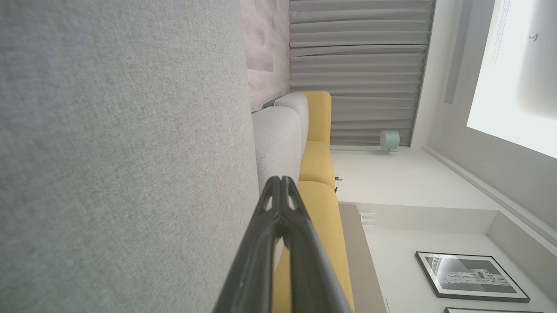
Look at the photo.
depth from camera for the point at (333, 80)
About 11.1 ft.
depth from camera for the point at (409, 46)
About 10.0 ft.
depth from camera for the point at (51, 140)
About 0.3 ft.
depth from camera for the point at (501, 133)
About 7.0 ft.
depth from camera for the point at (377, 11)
About 9.7 ft.
